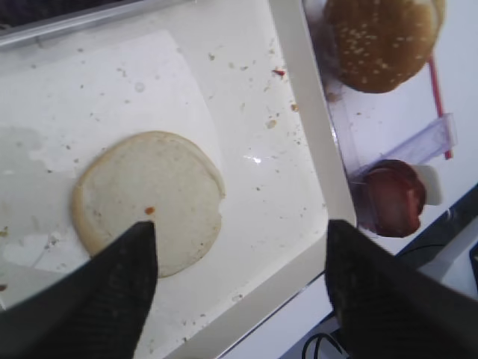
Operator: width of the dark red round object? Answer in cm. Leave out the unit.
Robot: 4.6
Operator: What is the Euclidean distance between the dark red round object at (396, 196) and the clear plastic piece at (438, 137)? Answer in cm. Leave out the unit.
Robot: 16.0
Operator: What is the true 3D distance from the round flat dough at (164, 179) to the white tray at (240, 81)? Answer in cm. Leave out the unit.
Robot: 9.0
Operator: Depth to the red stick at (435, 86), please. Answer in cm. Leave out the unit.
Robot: 39.5
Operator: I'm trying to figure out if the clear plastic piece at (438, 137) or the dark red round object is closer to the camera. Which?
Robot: dark red round object
